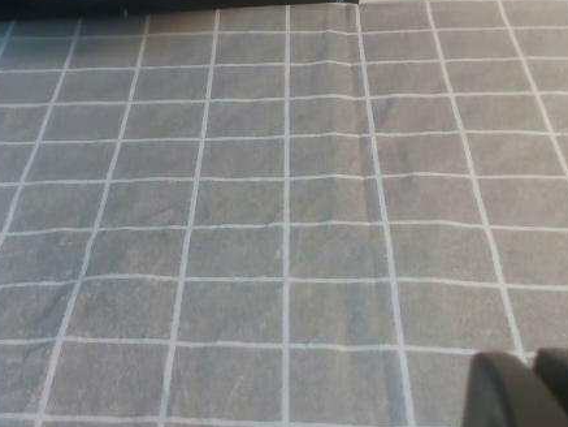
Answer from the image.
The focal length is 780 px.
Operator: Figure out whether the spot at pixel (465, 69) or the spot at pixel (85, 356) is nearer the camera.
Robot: the spot at pixel (85, 356)
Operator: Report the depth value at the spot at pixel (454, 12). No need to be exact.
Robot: about 27 inches
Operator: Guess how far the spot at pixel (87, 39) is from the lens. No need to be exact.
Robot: about 25 inches
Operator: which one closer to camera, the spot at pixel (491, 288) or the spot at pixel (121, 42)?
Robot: the spot at pixel (491, 288)
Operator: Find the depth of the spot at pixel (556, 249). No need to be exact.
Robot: about 18 inches
